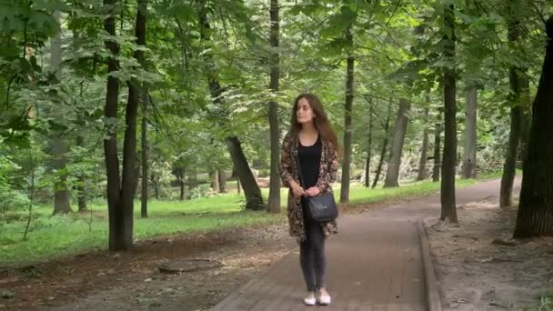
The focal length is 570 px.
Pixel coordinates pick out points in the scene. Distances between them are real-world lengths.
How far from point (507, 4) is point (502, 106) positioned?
5.09m

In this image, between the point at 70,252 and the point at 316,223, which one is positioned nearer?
the point at 316,223

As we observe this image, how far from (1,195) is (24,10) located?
46.0 feet

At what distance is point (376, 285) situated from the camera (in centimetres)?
672

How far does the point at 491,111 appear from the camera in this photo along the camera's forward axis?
53.2 ft

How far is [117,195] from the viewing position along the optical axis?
1059cm

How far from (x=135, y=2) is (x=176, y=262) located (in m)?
4.45

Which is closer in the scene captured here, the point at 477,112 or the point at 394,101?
the point at 394,101

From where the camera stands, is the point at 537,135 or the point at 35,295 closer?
the point at 35,295

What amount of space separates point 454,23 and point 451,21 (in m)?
0.54

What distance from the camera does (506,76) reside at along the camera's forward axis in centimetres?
1159

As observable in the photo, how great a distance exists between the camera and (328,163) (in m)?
5.48

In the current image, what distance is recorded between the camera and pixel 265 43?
8.72 meters

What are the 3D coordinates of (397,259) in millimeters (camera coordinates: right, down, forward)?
(1802, 1557, 8539)

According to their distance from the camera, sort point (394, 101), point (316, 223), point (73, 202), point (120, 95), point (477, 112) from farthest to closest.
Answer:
point (73, 202)
point (477, 112)
point (394, 101)
point (120, 95)
point (316, 223)

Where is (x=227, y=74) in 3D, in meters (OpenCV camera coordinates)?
(-1.19, -1.99, 13.95)

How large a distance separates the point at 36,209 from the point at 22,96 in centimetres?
1960

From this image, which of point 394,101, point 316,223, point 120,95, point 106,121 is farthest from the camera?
point 394,101

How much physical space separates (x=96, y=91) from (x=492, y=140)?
2736 centimetres

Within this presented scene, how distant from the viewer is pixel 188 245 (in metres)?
11.4

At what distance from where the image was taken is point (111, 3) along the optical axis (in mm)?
9094

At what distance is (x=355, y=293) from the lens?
20.9 feet

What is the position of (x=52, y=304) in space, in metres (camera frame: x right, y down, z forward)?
(-2.76, 1.83, 7.03)
